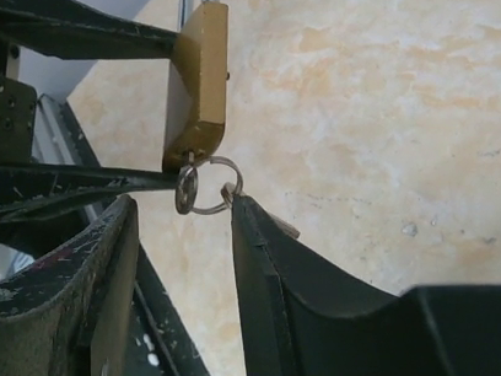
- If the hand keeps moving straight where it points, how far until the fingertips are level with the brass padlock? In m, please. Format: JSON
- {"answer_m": 0.039}
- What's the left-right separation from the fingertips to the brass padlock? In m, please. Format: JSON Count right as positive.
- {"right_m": 0.003}
